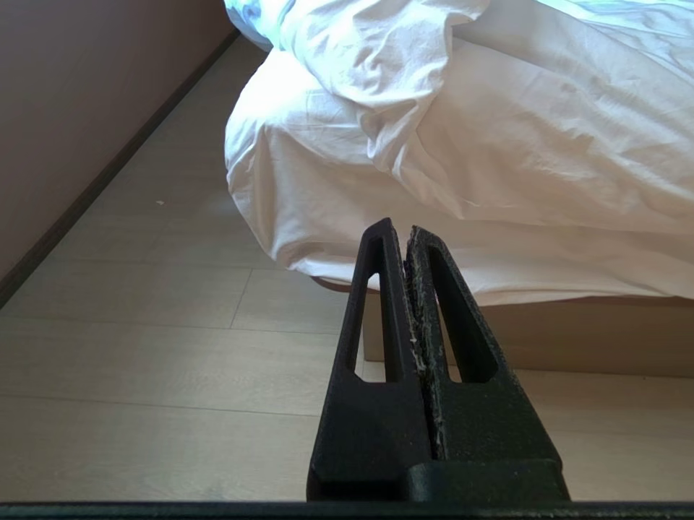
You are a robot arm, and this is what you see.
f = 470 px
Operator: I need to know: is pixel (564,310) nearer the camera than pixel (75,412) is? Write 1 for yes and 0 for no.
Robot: 1
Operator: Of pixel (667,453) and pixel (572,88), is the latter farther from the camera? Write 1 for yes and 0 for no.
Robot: 0
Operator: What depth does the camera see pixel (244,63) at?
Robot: Approximately 218.7 cm.
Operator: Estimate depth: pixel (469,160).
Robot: It's about 55.0 cm away.
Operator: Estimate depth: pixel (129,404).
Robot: Somewhere near 93.4 cm.
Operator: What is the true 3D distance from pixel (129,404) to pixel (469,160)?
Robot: Roughly 78.9 cm in a straight line.
